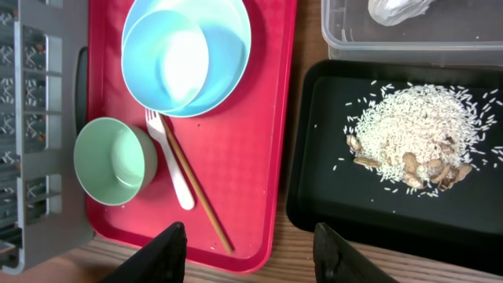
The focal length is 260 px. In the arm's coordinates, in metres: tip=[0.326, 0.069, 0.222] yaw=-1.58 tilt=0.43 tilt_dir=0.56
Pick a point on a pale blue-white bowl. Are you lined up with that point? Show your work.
Pale blue-white bowl: at (218, 15)
Spot straight below the gripper: (293, 159)
Gap right in the picture ≈ -0.096 m
Gap up in the picture ≈ 0.177 m
Picture right, in the arm's axes = (cos(yaw), sin(yaw)) = (cos(-1.58), sin(-1.58)) = (-0.009, -1.000)
Picture up, in the arm's axes = (-sin(yaw), cos(yaw)) = (1.000, -0.009)
Move = gap right × picture right + gap up × picture up = -0.096 × (-0.009, -1.000) + 0.177 × (1.000, -0.009) = (0.178, 0.094) m
New position = tip + move = (0.326, 0.069) + (0.178, 0.094) = (0.504, 0.163) m
Distance to move = √(0.178² + 0.094²) = 0.201 m
Lined up (within 0.02 m)? 0.201 ≥ 0.02, so no
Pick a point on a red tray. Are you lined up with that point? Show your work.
Red tray: at (231, 137)
Spot straight below the gripper: (293, 159)
Gap right in the picture ≈ -0.083 m
Gap up in the picture ≈ 0.023 m
Picture right, in the arm's axes = (cos(yaw), sin(yaw)) = (cos(-1.58), sin(-1.58)) = (-0.009, -1.000)
Picture up, in the arm's axes = (-sin(yaw), cos(yaw)) = (1.000, -0.009)
Move = gap right × picture right + gap up × picture up = -0.083 × (-0.009, -1.000) + 0.023 × (1.000, -0.009) = (0.024, 0.083) m
New position = tip + move = (0.326, 0.069) + (0.024, 0.083) = (0.350, 0.152) m
Distance to move = √(0.024² + 0.083²) = 0.086 m
Lined up (within 0.02 m)? 0.086 ≥ 0.02, so no
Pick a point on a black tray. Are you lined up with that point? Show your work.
Black tray: at (444, 228)
Spot straight below the gripper: (293, 159)
Gap right in the picture ≈ 0.165 m
Gap up in the picture ≈ -0.070 m
Picture right, in the arm's axes = (cos(yaw), sin(yaw)) = (cos(-1.58), sin(-1.58)) = (-0.009, -1.000)
Picture up, in the arm's axes = (-sin(yaw), cos(yaw)) = (1.000, -0.009)
Move = gap right × picture right + gap up × picture up = 0.165 × (-0.009, -1.000) + (-0.070) × (1.000, -0.009) = (-0.071, -0.164) m
New position = tip + move = (0.326, 0.069) + (-0.071, -0.164) = (0.255, -0.095) m
Distance to move = √((-0.071)² + (-0.164)²) = 0.179 m
Lined up (within 0.02 m)? 0.179 ≥ 0.02, so no
